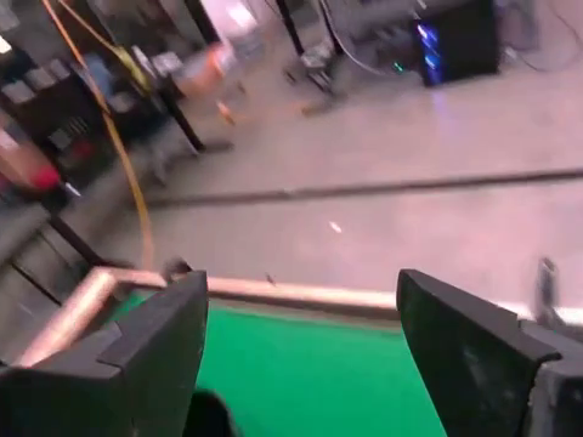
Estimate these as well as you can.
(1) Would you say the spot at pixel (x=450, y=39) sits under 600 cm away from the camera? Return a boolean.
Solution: true
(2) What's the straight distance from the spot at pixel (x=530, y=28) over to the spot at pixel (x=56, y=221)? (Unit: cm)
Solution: about 322.6 cm
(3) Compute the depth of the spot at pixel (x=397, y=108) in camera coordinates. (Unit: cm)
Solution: about 269.3 cm
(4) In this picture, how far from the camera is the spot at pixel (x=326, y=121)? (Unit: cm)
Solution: about 298.7 cm
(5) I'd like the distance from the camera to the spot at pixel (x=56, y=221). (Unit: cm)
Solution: about 243.6 cm
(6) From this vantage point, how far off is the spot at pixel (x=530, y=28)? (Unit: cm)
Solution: about 252.7 cm
